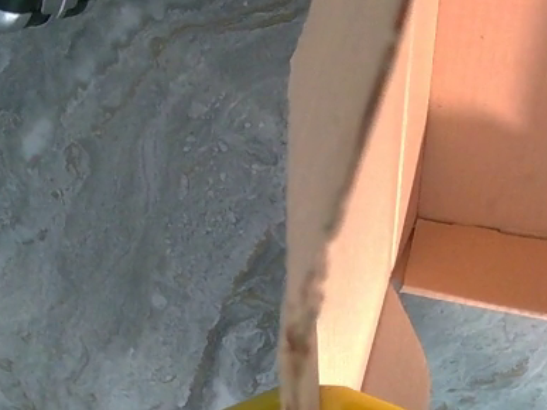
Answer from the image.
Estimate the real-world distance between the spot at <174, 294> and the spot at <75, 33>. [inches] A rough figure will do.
6 in.
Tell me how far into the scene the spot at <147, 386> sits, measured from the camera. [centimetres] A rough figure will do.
37 cm.
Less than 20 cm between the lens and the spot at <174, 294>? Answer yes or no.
No.
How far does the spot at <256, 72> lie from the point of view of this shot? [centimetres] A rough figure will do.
25 cm.
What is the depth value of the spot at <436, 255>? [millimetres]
232 mm.
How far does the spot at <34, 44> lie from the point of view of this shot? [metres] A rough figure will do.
0.28 m.
